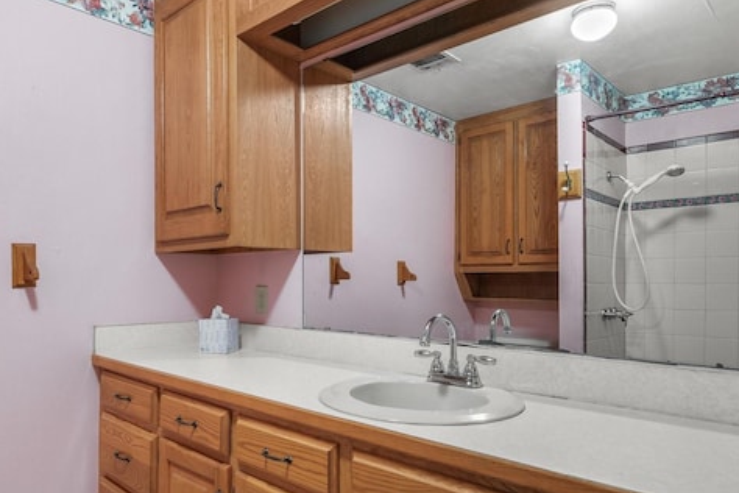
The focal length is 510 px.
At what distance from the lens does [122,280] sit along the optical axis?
2046 millimetres

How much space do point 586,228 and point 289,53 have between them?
1248mm

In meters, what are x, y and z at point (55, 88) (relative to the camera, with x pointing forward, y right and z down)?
(1.88, -1.20, -0.61)

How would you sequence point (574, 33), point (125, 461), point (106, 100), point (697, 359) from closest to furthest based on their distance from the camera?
point (697, 359)
point (574, 33)
point (125, 461)
point (106, 100)

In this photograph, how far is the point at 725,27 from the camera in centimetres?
124

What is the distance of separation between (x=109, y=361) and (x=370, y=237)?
1091 mm

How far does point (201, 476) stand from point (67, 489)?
0.83 m

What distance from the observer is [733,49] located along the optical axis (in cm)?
122

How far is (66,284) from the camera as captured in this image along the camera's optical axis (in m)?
1.86

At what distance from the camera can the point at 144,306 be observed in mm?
2115

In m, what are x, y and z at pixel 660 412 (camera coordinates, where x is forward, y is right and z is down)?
(1.20, 0.65, 0.38)

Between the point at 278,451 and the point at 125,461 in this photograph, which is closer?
the point at 278,451

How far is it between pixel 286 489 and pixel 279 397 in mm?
221

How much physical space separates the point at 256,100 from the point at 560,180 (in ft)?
3.52

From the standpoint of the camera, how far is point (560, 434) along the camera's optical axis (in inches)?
39.7

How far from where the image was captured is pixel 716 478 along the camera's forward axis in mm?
810

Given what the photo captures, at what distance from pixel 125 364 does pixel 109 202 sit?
0.70m

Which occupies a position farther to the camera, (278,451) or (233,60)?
(233,60)

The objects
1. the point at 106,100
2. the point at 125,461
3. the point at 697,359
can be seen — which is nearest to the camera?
the point at 697,359

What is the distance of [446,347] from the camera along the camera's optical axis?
5.24 feet

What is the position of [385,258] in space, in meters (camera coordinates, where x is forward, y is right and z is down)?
(1.79, 0.05, 0.04)

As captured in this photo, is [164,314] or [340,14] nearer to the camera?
[340,14]

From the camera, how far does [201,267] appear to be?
7.74ft
